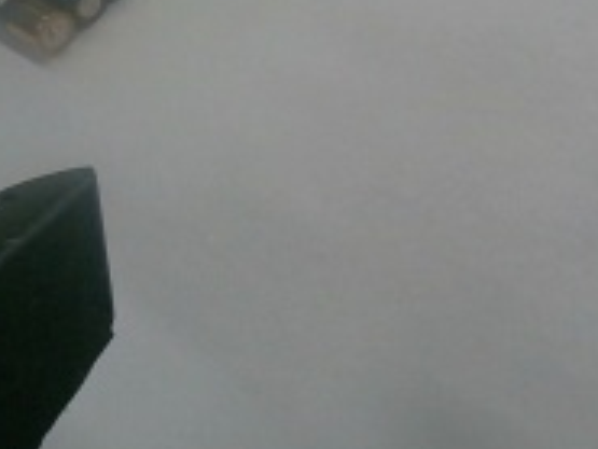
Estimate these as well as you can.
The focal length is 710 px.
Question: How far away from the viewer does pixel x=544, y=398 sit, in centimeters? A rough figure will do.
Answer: Roughly 16 centimeters from the viewpoint.

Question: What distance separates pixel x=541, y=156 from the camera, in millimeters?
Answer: The camera is 189 millimeters from pixel x=541, y=156.

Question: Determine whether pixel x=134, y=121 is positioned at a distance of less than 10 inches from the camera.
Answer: yep

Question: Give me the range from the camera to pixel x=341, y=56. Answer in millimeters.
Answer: 213 millimeters, roughly.

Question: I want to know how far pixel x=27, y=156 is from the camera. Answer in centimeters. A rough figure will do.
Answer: Approximately 21 centimeters.

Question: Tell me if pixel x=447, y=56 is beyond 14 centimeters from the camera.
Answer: yep

